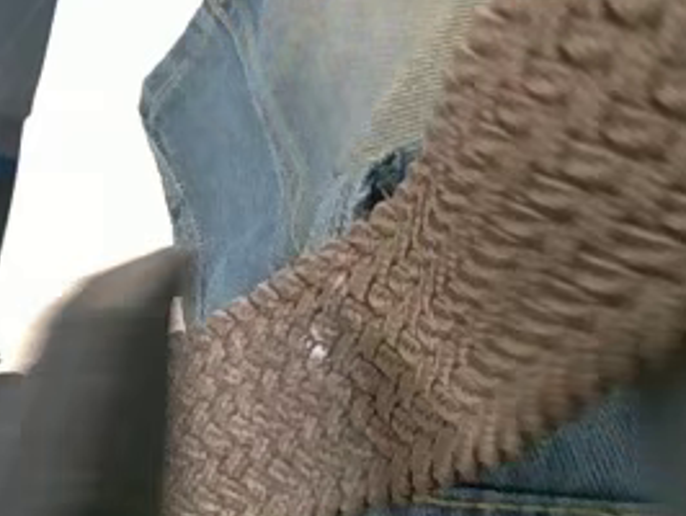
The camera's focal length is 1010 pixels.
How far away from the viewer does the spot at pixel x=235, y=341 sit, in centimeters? Approx. 12.3 cm.
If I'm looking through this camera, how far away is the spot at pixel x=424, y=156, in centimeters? Approx. 9.1 cm.
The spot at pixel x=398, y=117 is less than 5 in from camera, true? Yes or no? No.
